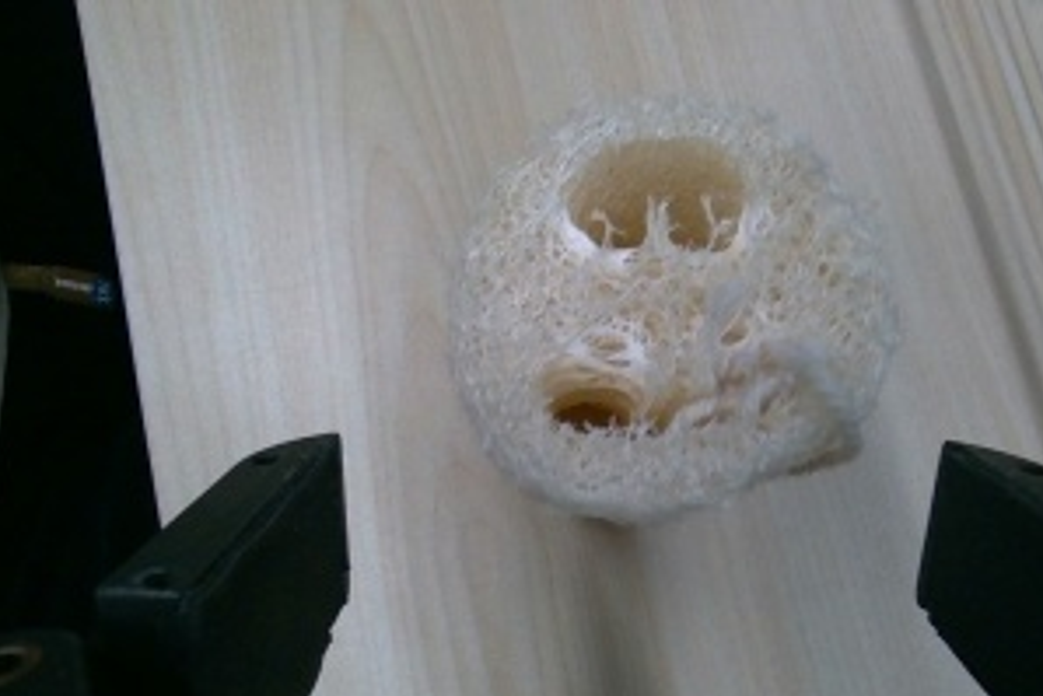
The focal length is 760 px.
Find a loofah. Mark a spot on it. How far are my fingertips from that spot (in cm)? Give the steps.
Where the fingertips would meet: pixel (619, 463), depth ≈ 11.2 cm
Loofah: pixel (677, 306), depth ≈ 10.2 cm
Forward = object depth − fingertip depth = 10.2 − 11.2 = -1.0 cm
Right of the fingertips ≈ 0.7 cm
Down from the fingertips ≈ -2.2 cm
Total distance = √(forward² + right² + down²) = √((-1.0)² + 0.7² + (-2.2)²) = 2.5 cm
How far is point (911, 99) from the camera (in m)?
0.19
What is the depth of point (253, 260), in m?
0.19
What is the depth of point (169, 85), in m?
0.19
